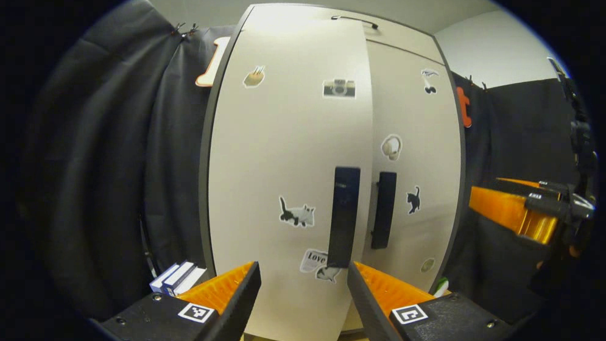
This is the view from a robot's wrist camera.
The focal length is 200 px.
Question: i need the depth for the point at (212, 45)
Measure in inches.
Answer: The depth is 24.0 in.

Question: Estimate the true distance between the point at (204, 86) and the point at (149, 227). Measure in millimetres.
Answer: Estimated: 620 mm.

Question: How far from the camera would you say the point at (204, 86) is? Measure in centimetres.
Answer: Roughly 57.8 cm from the viewpoint.

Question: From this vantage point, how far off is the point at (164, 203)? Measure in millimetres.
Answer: Estimated at 563 mm.

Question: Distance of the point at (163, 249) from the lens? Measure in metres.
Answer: It's roughly 0.545 m from the lens.

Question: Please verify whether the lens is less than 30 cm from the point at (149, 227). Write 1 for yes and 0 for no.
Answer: 0

